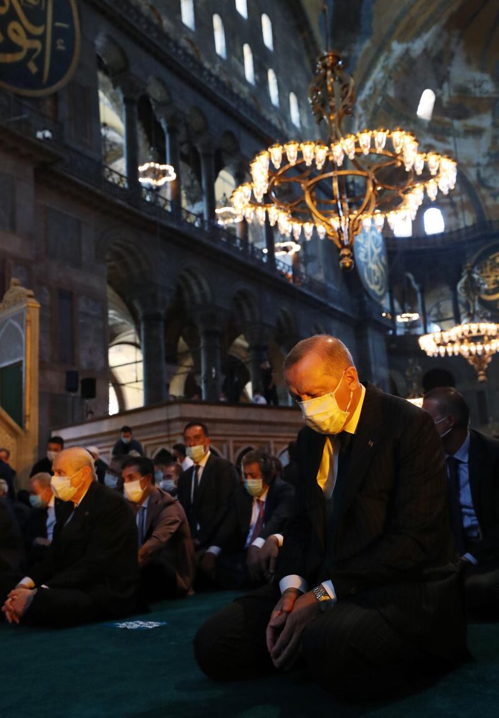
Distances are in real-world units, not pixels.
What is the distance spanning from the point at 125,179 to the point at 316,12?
36.7 ft

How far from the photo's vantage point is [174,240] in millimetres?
15094

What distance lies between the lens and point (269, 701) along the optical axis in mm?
1899

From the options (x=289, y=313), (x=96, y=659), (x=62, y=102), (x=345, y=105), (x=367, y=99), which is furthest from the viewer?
(x=367, y=99)

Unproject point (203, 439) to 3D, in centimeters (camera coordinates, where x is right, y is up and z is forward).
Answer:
(-31, -54, 491)

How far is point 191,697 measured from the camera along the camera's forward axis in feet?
6.54

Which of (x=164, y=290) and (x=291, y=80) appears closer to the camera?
(x=164, y=290)

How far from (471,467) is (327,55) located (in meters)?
7.79

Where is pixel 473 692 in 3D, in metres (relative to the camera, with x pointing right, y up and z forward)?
(0.56, -0.84, 1.85)

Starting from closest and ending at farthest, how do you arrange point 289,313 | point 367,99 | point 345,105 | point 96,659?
point 96,659
point 345,105
point 289,313
point 367,99

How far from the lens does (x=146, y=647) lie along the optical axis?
2.73 m

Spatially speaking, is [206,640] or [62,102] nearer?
[206,640]

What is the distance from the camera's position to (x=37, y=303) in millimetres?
8266

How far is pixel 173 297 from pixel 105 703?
13424mm

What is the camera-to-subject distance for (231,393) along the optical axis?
1647 centimetres

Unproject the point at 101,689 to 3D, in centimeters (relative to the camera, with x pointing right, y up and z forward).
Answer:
(-43, -97, 215)

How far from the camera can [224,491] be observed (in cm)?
496

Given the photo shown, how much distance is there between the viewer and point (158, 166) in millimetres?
14922

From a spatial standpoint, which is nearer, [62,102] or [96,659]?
[96,659]

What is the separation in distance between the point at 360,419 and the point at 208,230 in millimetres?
14820

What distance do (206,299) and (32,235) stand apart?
540 cm

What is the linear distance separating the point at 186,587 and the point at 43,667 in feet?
6.38

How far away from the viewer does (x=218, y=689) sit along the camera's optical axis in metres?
2.05
